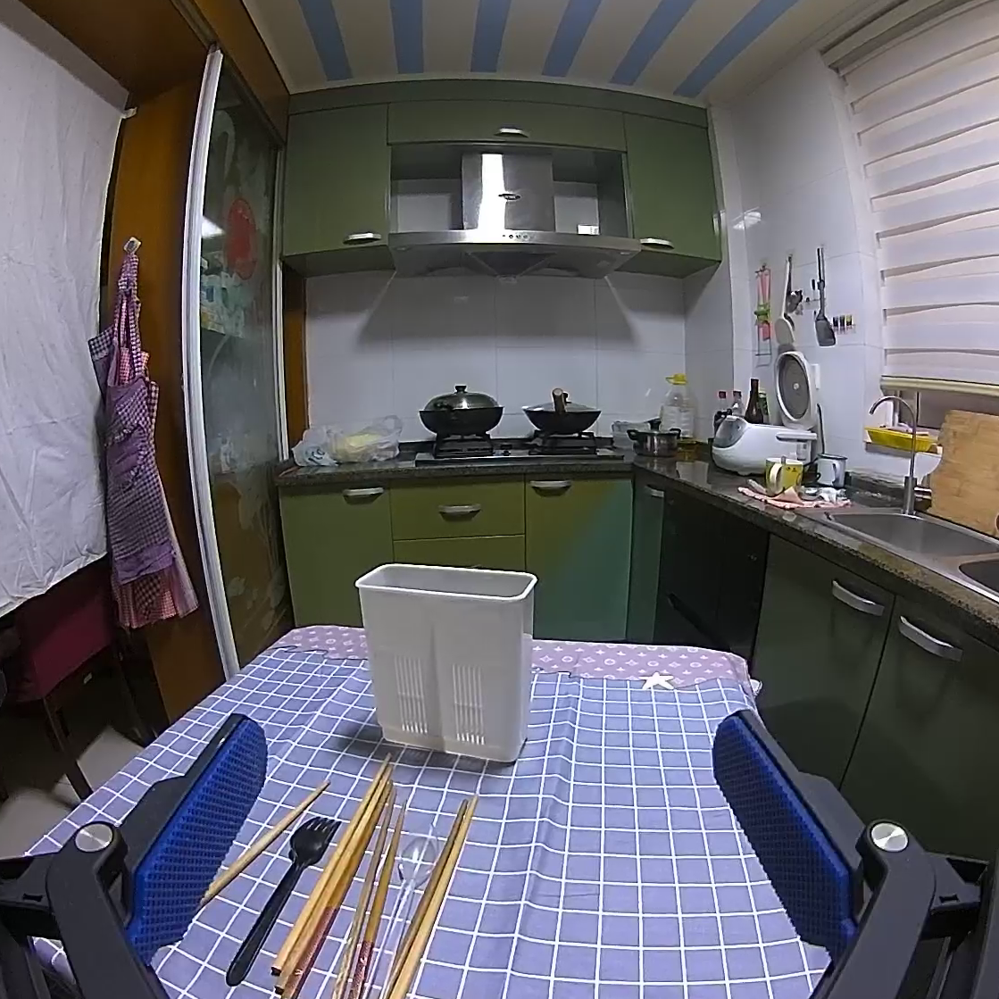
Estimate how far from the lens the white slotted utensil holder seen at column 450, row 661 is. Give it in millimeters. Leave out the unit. 444
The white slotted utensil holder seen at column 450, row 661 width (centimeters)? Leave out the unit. 14.1
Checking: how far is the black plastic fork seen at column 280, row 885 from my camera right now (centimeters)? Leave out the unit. 31.9
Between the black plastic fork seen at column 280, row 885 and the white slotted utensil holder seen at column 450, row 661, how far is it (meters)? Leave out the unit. 0.223
